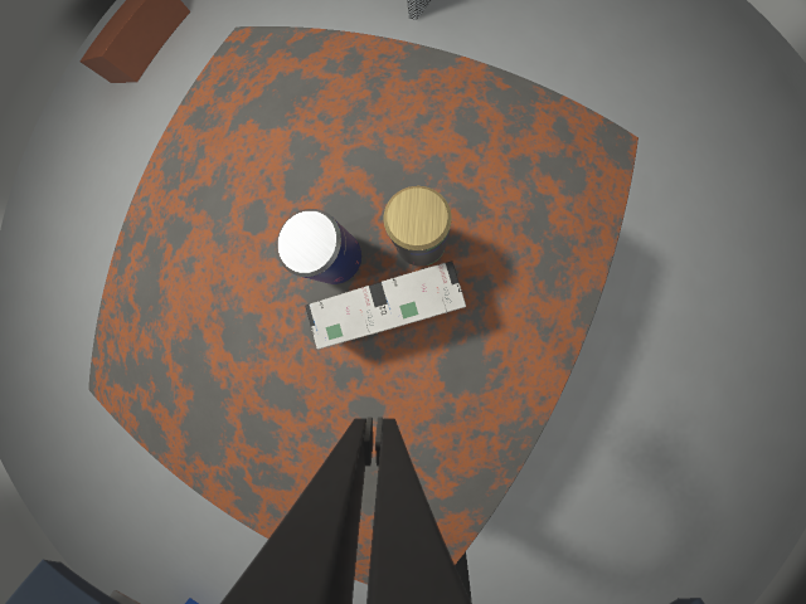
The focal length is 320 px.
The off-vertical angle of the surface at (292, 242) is 90°.
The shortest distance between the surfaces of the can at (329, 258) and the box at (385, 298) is 2.3cm.
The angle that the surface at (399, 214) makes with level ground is 0°.
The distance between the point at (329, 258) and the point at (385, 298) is 7.3cm.
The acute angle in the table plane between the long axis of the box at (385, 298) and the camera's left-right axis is 16°.
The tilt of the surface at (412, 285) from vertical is 90°.
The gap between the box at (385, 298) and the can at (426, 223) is 1.2cm.
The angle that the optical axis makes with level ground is 85°.
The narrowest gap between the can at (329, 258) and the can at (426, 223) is 4.7cm.
